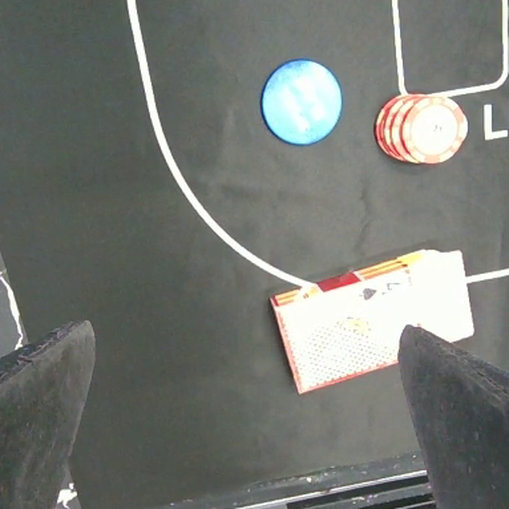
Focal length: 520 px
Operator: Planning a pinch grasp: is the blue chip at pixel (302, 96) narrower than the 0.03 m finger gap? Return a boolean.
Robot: false
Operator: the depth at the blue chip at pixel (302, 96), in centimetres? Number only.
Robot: 31.2
